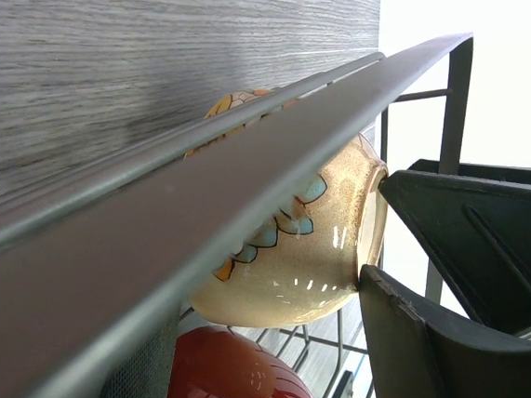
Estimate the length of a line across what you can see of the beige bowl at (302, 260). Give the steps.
Actual size ≈ 7.6 cm
Edges: (237, 326), (378, 193)
Apparent size = sqrt((378 - 237)^2 + (326 - 193)^2) = 194 px
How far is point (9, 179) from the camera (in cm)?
11.1
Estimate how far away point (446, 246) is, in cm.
16.2
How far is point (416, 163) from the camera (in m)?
0.21
